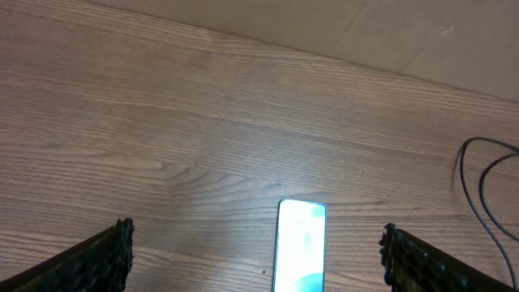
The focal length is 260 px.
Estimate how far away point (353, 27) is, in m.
0.421
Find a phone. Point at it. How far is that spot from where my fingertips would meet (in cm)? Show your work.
Where the fingertips would meet: pixel (257, 239), depth ≈ 9.5 cm
Phone: pixel (302, 216), depth ≈ 40.3 cm
Ahead = object depth - fingertip depth = 40.3 - 9.5 = 30.8 cm
Right of the fingertips ≈ 6.5 cm
Down from the fingertips ≈ 7.3 cm
Distance = √(ahead² + right² + down²) = √(30.8² + 6.5² + 7.3²) = 32.3 cm
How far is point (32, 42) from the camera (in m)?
0.416
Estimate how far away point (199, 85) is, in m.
0.443
